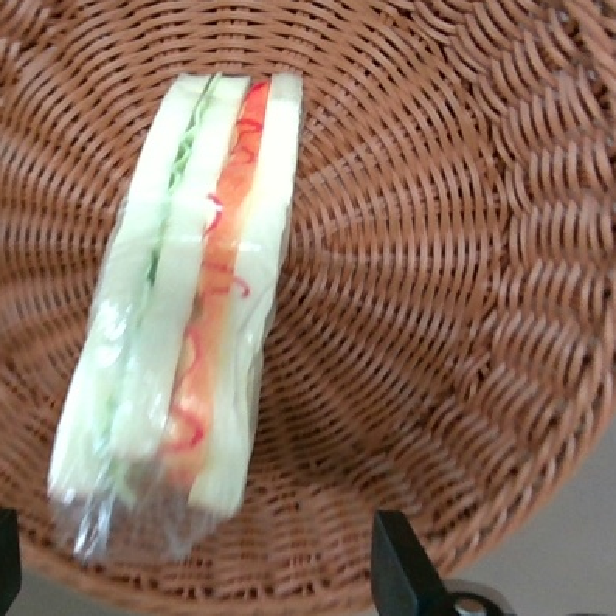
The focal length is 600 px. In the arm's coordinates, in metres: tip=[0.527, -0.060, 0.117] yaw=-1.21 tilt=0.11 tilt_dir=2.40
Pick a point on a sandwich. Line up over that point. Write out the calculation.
Sandwich: pixel (194, 303)
Spot straight below the gripper: (204, 506)
Error right in the image ≈ -0.004 m
Error up in the image ≈ 0.057 m
Image right, in the arm's axes = (cos(yaw), sin(yaw)) = (cos(-1.21), sin(-1.21)) = (0.353, -0.936)
Image up, in the arm's axes = (-sin(yaw), cos(yaw)) = (0.936, 0.353)
Move = error right × image right + error up × image up = -0.004 × (0.353, -0.936) + 0.057 × (0.936, 0.353) = (0.052, 0.024) m
Goal = tip + move = (0.527, -0.060) + (0.052, 0.024) = (0.579, -0.036) m
Length of the move = √(0.052² + 0.024²) = 0.057 m
Lined up to begin with (within 0.02 m)? 0.057 ≥ 0.02, so no
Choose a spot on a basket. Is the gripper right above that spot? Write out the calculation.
Basket: pixel (487, 258)
Spot straight below the gripper: (204, 506)
Error right in the image ≈ 0.099 m
Error up in the image ≈ 0.062 m
Image right, in the arm's axes = (cos(yaw), sin(yaw)) = (cos(-1.21), sin(-1.21)) = (0.353, -0.936)
Image up, in the arm's axes = (-sin(yaw), cos(yaw)) = (0.936, 0.353)
Move = error right × image right + error up × image up = 0.099 × (0.353, -0.936) + 0.062 × (0.936, 0.353) = (0.093, -0.071) m
Goal = tip + move = (0.527, -0.060) + (0.093, -0.071) = (0.620, -0.131) m
Length of the move = √(0.093² + (-0.071)²) = 0.117 m
Lined up (within 0.02 m)? 0.117 ≥ 0.02, so no
